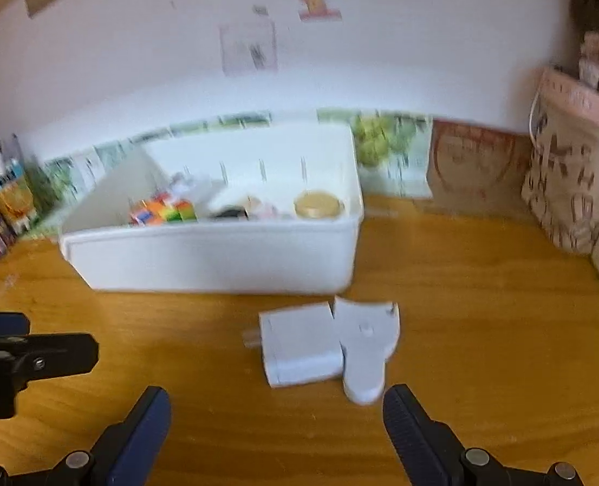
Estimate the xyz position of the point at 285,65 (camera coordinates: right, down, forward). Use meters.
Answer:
(-0.015, -0.236, 0.398)

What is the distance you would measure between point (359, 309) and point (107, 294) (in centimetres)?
27.2

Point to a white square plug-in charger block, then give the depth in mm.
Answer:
[301, 346], 229 mm

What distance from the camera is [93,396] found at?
0.748 feet

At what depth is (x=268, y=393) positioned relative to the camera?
230 millimetres

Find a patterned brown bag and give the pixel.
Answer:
[588, 195]

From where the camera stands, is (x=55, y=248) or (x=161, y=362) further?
(x=55, y=248)

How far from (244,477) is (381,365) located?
4.90 inches

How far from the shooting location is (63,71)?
391 millimetres

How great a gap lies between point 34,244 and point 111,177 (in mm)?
228

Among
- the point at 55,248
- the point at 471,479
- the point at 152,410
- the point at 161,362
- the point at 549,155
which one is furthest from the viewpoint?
the point at 55,248

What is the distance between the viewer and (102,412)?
217 millimetres

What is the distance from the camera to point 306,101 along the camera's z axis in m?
0.425

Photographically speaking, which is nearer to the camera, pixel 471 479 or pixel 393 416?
pixel 471 479

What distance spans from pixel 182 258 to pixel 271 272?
3.16 inches

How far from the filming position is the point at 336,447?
0.635ft

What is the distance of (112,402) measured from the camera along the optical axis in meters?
0.224

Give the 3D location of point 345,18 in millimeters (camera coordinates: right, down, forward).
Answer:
(61, -285, 350)

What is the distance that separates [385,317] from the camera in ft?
0.844
